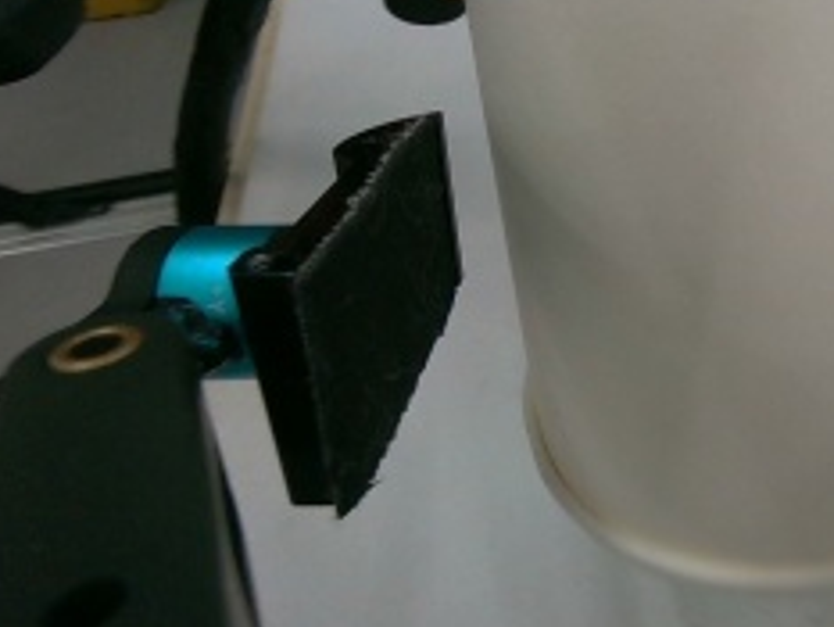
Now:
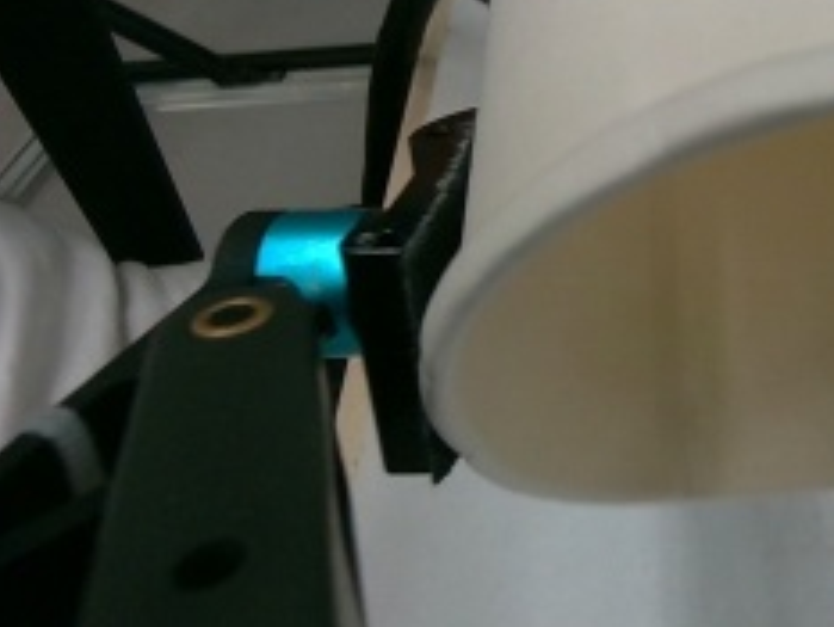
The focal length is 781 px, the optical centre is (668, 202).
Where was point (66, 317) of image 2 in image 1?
out of view
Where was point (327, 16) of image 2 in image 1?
[155, 138]
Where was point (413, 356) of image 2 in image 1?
on the gripper
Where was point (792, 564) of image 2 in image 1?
out of view
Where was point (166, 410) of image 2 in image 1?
on the gripper
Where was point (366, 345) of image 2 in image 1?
on the gripper
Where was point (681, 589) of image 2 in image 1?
out of view
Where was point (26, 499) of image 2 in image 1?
on the gripper
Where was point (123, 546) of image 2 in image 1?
on the gripper
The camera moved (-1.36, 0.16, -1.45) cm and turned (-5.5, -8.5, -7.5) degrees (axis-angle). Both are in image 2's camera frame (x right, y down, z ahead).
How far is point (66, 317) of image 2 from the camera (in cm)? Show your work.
In image 1: out of view, so can't triangulate
Depth ≈ 28.5 cm
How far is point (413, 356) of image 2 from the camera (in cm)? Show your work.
In image 1: it moves with the camera, so can't triangulate
Depth ≈ 8.1 cm
